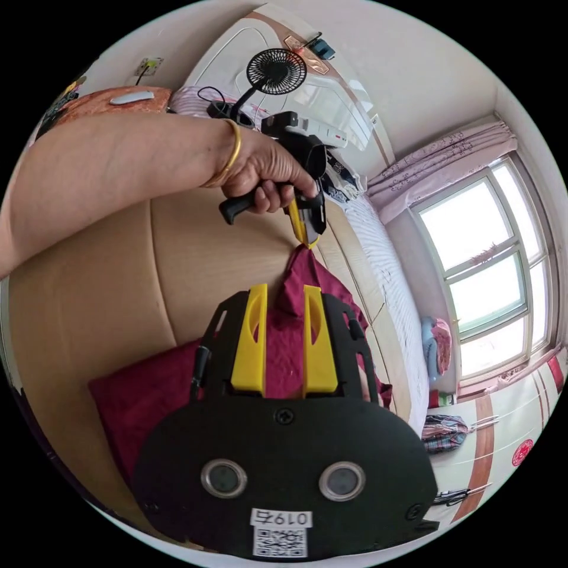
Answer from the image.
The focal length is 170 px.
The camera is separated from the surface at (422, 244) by 1916 mm.
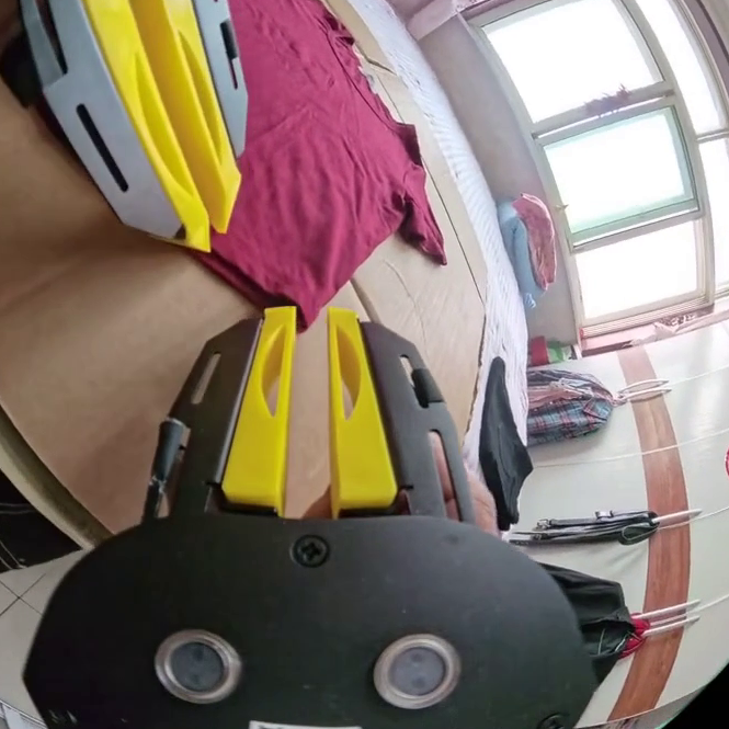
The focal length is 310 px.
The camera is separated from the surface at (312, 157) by 300 mm.
